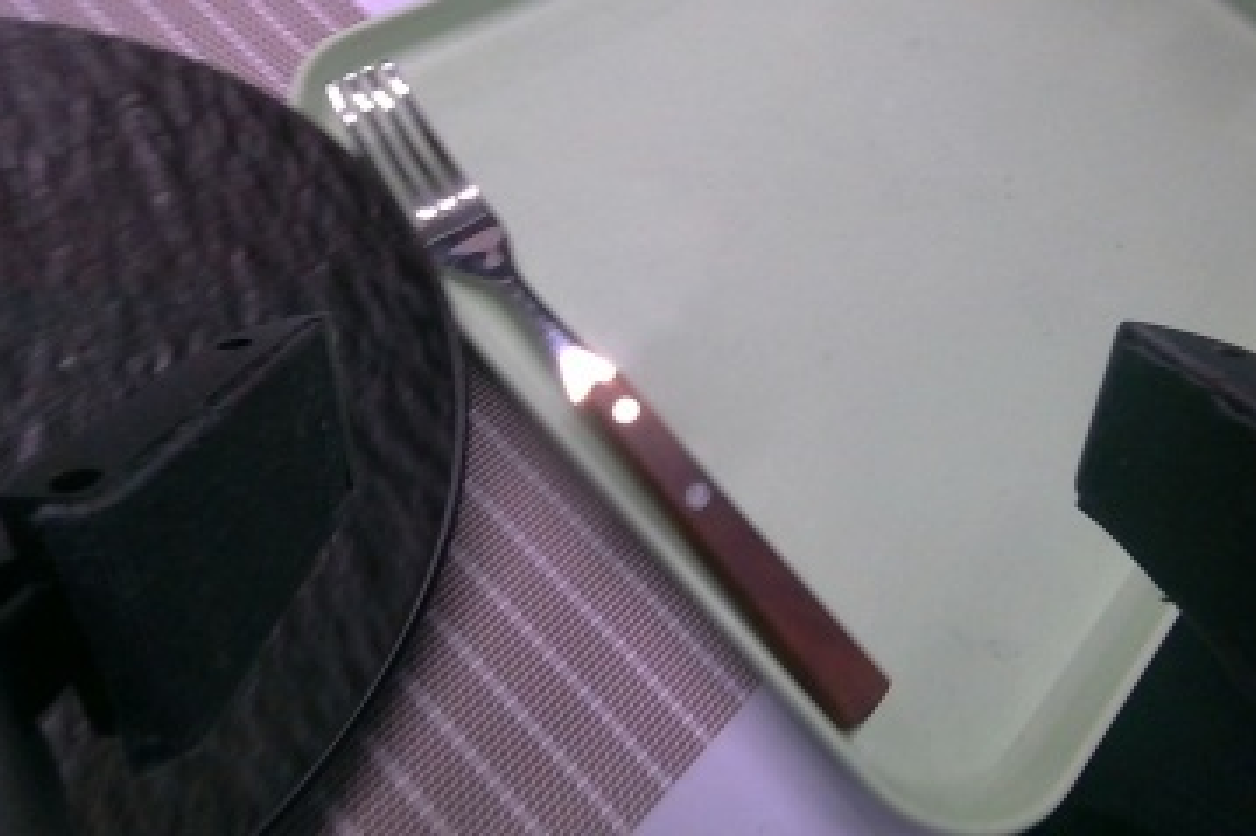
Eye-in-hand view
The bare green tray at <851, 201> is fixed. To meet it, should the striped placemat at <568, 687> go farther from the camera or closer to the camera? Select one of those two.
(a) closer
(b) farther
b
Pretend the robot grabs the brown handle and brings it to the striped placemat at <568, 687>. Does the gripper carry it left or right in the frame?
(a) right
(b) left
b
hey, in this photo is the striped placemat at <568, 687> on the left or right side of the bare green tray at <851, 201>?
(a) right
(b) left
b
